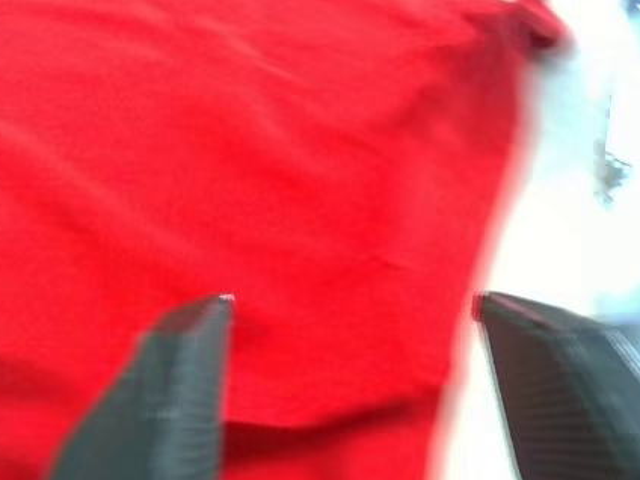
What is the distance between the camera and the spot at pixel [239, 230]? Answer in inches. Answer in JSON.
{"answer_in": 8.4}

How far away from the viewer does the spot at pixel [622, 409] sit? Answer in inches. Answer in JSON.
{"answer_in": 2.5}

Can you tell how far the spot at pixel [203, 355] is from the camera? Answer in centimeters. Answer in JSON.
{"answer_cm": 7.6}

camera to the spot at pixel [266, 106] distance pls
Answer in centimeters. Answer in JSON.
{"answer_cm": 26.3}

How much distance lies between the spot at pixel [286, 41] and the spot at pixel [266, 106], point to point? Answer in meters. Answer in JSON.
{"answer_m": 0.053}

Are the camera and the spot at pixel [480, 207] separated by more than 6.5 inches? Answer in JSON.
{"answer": true}

